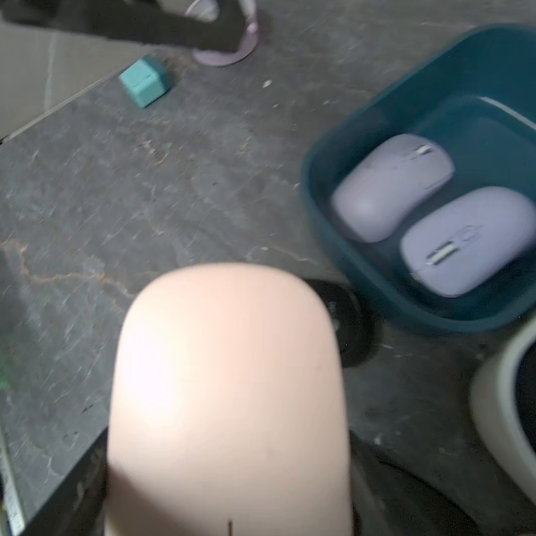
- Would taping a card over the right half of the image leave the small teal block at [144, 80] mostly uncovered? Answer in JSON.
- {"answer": "yes"}
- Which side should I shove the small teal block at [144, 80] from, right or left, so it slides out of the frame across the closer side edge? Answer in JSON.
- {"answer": "right"}
